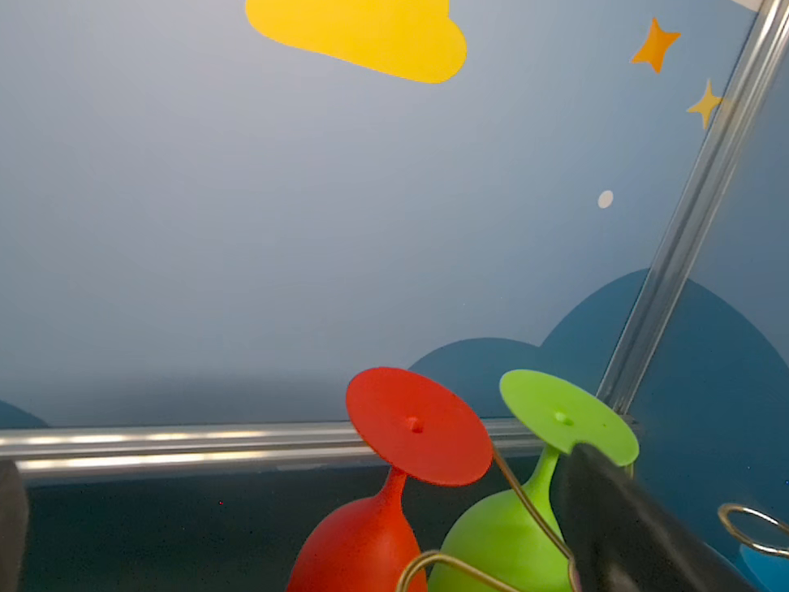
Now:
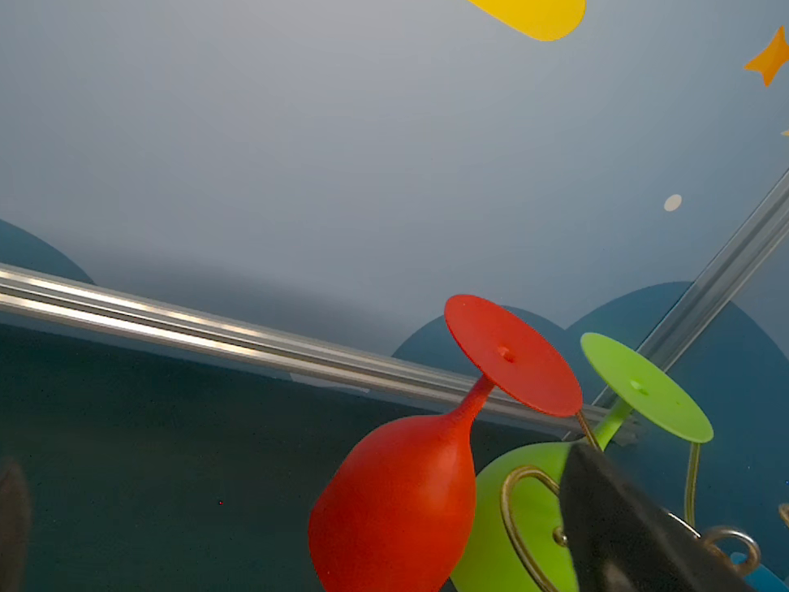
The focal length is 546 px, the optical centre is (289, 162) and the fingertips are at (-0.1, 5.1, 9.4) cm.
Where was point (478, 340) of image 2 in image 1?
[382, 419]
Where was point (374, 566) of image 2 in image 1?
out of view
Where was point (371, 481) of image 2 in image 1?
[318, 587]
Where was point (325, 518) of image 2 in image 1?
out of view
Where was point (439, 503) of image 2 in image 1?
out of view
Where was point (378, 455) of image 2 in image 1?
[321, 557]
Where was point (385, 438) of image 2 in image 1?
[327, 537]
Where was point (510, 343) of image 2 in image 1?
[419, 412]
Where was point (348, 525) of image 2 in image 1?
out of view
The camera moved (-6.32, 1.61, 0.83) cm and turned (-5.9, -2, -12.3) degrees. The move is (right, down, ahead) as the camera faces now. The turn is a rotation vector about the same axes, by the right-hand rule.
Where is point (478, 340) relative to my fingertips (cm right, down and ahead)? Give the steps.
In image 1: (382, 419)
Lens distortion: small
Corrected for the turn = (382, 419) rotated by (5.9, 2, 12.3) degrees = (348, 370)
Disparity in x = 348 - 478 = -130 px
Pixels from centre = 348 - 289 = 59 px
Depth = (focal length * move right - pixels from centre * move ahead) / disparity = (546 * (-6.32) - 59 * 0.83) / (-130) = (-3450.72 - 48.97) / (-130) = -3499.69 / (-130) = 26.9 cm
Right of the camera ~ 9.3 cm
Down from the camera ~ 8.1 cm
Offset = (right, down, depth) - fingertips = (9.3, 8.1, 26.9) - (-0.1, 5.1, 9.4) = (9.4, 3.0, 17.5) cm
Between the fingers? no
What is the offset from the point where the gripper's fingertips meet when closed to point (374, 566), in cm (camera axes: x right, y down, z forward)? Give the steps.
In image 1: out of view, so can't triangulate
Depth by eye ~ 28.5 cm
Right of the camera ~ 4.5 cm
Down from the camera ~ 19.5 cm
Offset = (right, down, depth) - fingertips = (4.5, 19.5, 28.5) - (-0.1, 5.1, 9.4) = (4.6, 14.4, 19.1) cm
Between the fingers? no
